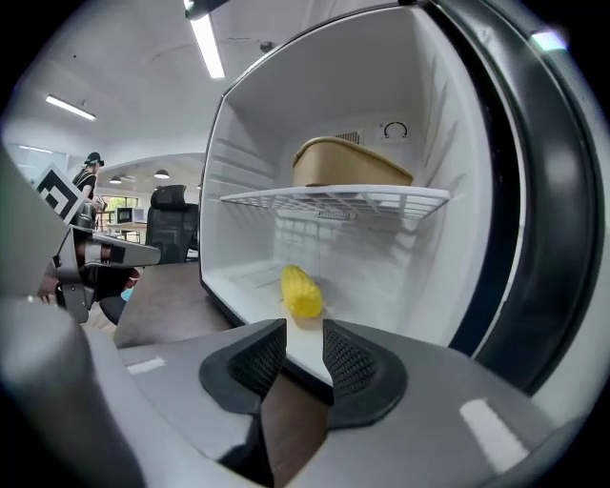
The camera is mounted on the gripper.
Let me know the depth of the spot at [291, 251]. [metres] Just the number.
0.390
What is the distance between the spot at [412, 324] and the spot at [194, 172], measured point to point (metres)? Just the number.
5.052
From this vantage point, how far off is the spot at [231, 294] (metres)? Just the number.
0.231
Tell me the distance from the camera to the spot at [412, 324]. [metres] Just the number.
0.120
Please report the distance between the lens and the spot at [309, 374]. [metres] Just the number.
0.116
